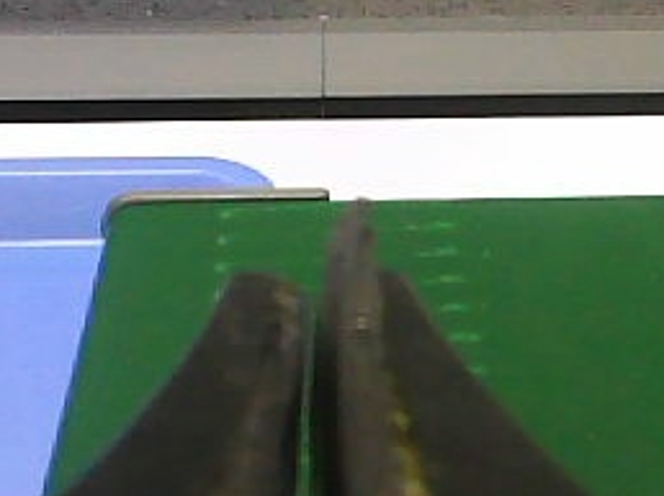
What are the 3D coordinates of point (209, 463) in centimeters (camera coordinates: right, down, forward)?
(-0.8, 1.4, 8.4)

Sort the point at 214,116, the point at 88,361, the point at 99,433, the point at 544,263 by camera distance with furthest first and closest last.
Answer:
the point at 214,116 > the point at 544,263 > the point at 88,361 > the point at 99,433

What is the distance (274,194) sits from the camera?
45.8 cm

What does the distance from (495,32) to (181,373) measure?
530 mm

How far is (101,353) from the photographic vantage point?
0.388 m

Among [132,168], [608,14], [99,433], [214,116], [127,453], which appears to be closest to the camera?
[127,453]

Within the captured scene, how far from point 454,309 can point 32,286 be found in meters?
0.199

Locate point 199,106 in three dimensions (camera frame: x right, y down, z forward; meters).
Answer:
(-0.067, -0.071, 0.635)

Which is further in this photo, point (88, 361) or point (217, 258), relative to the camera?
point (217, 258)

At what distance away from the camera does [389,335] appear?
102mm

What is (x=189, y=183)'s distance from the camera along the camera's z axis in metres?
0.545

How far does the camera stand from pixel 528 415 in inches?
14.36

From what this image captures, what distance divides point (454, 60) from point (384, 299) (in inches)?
20.49

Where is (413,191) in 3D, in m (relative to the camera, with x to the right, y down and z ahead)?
(0.037, -0.026, 0.584)

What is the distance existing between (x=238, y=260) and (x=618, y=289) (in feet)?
0.406

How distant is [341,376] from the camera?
0.099 metres

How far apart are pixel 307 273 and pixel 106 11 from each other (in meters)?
0.242

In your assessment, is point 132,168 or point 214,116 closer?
point 132,168

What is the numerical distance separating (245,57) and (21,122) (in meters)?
0.121

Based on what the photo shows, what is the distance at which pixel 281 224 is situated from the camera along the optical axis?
0.441 meters

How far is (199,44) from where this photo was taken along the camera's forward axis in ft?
2.010

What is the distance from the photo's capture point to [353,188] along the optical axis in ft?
1.926
